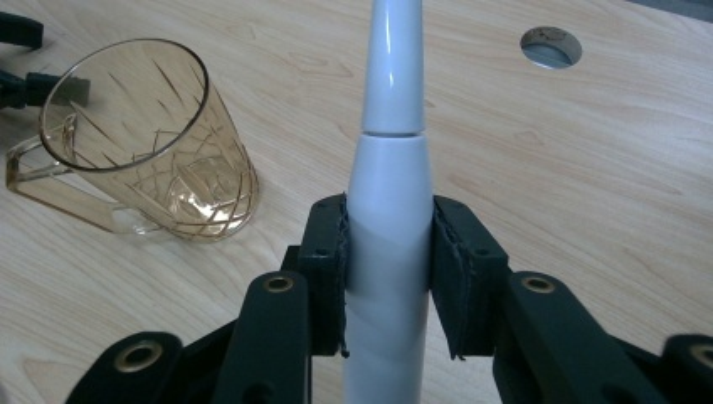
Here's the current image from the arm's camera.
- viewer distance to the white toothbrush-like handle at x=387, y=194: 0.088 meters
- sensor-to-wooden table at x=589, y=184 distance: 0.247 meters
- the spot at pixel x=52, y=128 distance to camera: 0.169 meters
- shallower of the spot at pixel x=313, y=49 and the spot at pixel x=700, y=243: the spot at pixel x=700, y=243
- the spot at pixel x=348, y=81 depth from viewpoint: 0.294 meters
